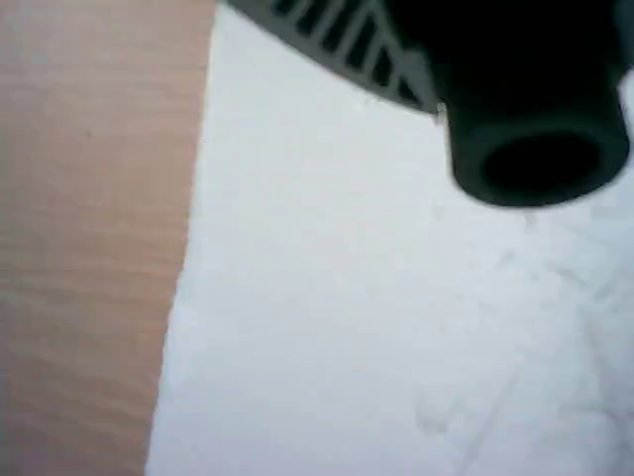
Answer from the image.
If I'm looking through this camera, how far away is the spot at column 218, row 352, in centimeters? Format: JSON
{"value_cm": 23.0}
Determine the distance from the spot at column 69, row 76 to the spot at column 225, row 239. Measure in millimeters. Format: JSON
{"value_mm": 105}
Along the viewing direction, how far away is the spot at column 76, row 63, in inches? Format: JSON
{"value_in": 8.3}
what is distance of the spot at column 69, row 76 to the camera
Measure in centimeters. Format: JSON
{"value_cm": 21.2}
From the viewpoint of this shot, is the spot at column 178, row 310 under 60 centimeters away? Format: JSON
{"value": true}
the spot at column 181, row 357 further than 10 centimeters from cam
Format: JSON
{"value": true}
